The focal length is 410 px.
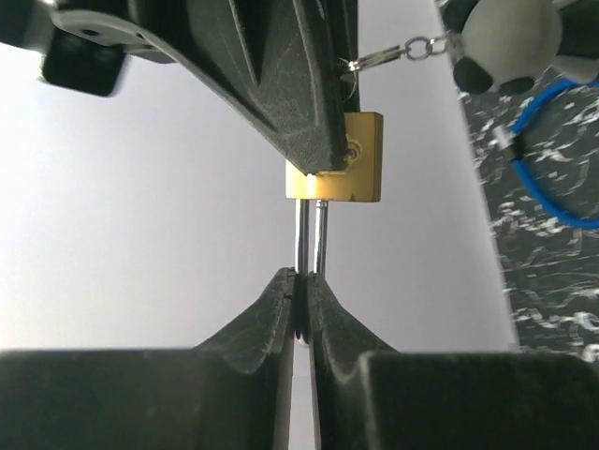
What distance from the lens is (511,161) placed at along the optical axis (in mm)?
590

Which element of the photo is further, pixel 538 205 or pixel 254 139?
pixel 254 139

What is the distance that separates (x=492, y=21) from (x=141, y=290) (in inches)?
27.97

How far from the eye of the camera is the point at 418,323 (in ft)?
2.300

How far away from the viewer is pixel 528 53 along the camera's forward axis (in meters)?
0.098

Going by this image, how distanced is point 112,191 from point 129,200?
0.117 ft

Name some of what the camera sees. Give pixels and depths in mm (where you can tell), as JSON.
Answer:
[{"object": "key chain", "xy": [395, 52]}, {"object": "silver shackle", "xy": [311, 235]}, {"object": "grey-and-black charm", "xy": [517, 38], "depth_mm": 97}]

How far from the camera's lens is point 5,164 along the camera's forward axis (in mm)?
751

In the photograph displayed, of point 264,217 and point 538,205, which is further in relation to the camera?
point 264,217

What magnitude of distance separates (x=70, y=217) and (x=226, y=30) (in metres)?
0.721

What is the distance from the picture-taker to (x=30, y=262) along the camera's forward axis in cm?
71.7

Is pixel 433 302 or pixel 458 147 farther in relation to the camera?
pixel 458 147

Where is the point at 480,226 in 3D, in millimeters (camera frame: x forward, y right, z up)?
(737, 334, -3)

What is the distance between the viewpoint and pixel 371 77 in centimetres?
79.8

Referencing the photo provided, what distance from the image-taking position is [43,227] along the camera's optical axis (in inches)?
28.70

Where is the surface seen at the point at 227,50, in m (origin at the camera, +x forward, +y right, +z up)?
(0.129, -0.023, 0.055)

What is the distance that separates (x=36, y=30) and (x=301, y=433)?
664mm

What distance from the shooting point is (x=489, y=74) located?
104mm
